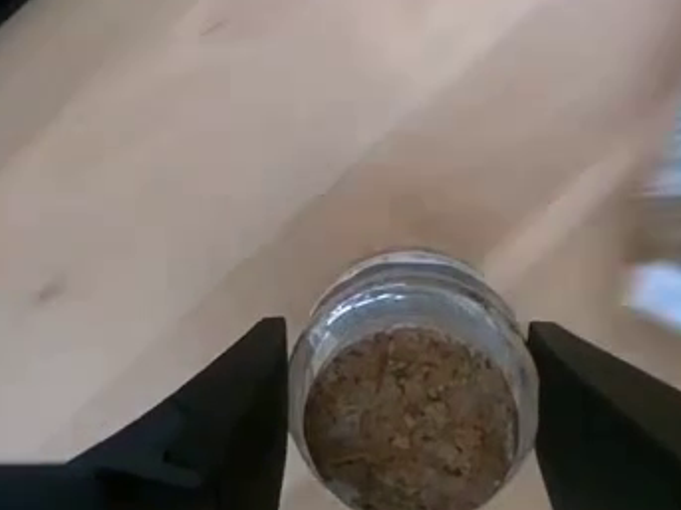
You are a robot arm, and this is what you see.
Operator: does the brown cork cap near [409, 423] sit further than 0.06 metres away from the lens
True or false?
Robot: true
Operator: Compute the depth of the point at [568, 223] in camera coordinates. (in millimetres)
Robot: 193
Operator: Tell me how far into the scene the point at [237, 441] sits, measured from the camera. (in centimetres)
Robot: 7
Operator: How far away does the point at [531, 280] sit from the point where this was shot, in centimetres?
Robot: 19
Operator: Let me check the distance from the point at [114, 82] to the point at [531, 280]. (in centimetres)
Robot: 14
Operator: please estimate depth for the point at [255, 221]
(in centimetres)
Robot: 19
